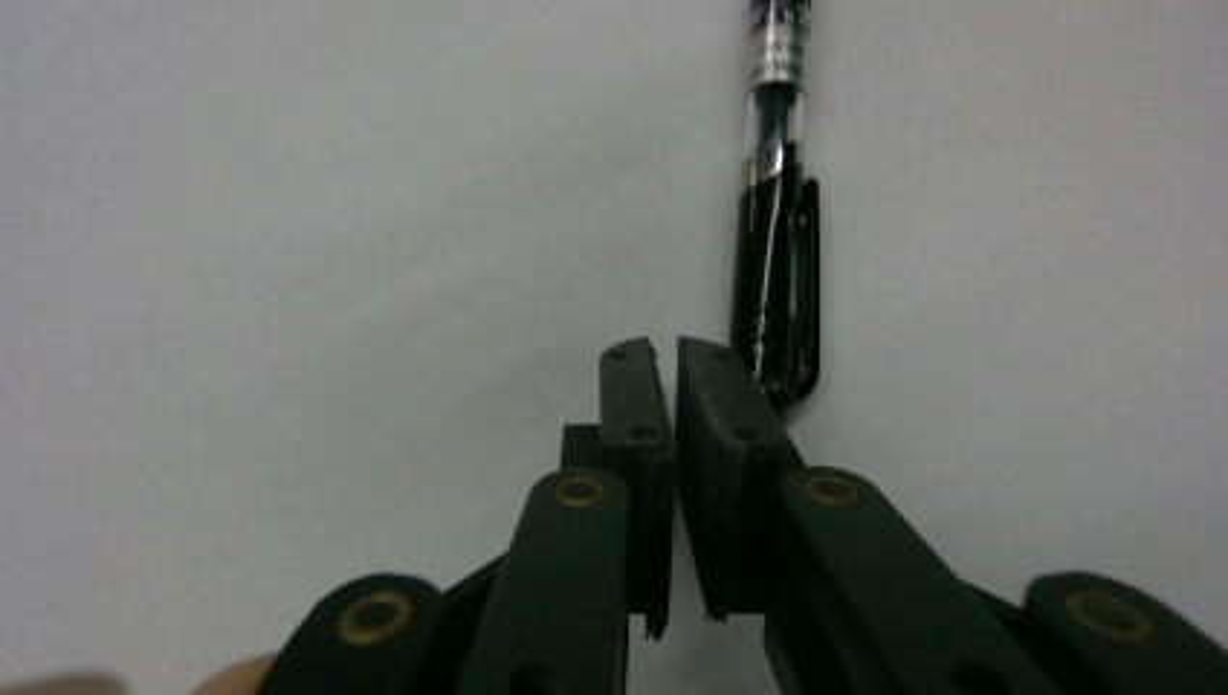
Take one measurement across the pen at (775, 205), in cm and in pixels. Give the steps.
Actual span ≈ 1.4 cm
Endpoints: (739, 205), (815, 205)
Apparent span = 815 − 739 = 76 px
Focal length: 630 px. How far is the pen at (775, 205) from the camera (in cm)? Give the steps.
Distance = focal length × actual span ÷ apparent span = 630 × 1.4 ÷ 76 = 11.6 cm
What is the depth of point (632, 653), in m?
0.11
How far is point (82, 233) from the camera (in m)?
0.15
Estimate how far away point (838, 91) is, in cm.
12.8
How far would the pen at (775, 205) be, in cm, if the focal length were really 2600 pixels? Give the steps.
Distance = focal length × actual span ÷ apparent span = 2600 × 1.4 ÷ 76 = 47.9 cm
